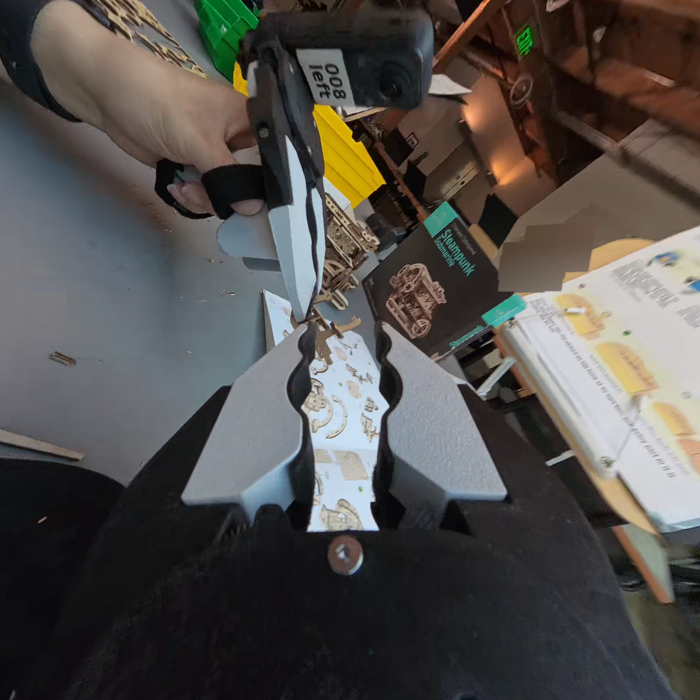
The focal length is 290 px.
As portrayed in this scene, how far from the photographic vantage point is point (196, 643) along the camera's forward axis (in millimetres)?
41

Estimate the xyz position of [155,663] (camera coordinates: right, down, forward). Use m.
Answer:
(-0.026, 0.042, 0.039)

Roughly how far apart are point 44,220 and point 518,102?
6814 millimetres

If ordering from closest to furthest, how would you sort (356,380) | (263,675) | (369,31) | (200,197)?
1. (263,675)
2. (369,31)
3. (200,197)
4. (356,380)

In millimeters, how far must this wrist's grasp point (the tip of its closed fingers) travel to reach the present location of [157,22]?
685

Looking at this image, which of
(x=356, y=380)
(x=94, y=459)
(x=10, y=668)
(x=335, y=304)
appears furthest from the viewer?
(x=335, y=304)

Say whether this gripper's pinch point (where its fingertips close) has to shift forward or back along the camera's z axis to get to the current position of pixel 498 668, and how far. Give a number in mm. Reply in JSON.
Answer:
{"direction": "back", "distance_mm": 114}

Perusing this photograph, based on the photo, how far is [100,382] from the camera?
152mm

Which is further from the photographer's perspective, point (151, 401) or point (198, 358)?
point (198, 358)

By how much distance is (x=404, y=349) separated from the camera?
0.365 ft

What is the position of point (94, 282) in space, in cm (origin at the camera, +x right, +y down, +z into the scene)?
(-15.4, -4.1, 17.7)

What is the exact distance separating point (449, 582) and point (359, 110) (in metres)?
1.267

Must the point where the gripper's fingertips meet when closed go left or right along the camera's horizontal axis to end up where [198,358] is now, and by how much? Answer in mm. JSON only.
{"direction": "left", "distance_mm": 101}

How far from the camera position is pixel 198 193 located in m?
0.198

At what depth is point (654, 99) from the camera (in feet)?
11.458

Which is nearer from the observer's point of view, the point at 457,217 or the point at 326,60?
the point at 326,60

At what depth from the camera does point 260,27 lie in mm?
179

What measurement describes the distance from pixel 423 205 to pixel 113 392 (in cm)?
276.6

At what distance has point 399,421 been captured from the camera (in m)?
0.081

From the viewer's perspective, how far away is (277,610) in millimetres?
44

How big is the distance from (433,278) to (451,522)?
35.7 centimetres

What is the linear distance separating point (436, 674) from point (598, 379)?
427mm

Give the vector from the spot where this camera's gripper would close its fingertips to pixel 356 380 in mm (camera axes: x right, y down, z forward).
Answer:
(8, 43, 141)

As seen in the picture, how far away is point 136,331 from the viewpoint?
0.587ft

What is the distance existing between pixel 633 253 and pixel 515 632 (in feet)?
1.776

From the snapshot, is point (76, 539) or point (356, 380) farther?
point (356, 380)

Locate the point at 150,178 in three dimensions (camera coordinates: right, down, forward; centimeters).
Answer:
(-17.8, -15.3, 26.2)
